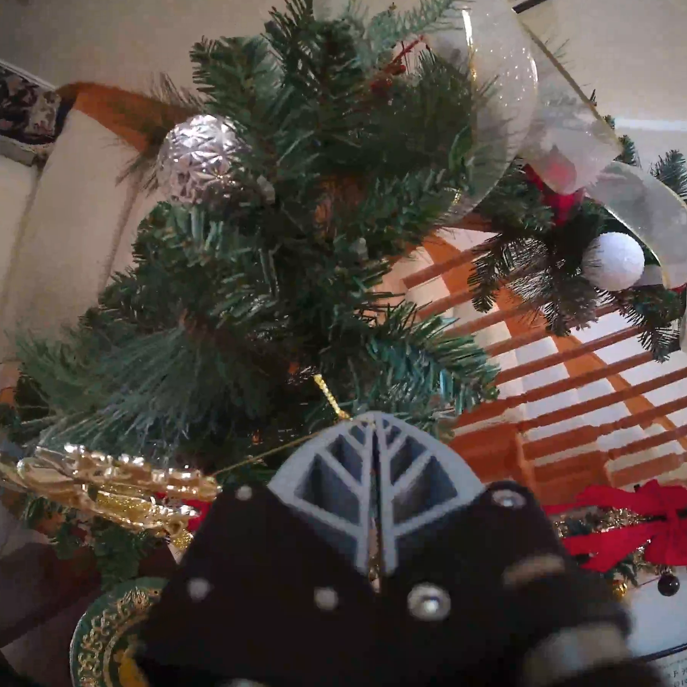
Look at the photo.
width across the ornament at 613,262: 6.9 centimetres
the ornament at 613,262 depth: 39.8 centimetres
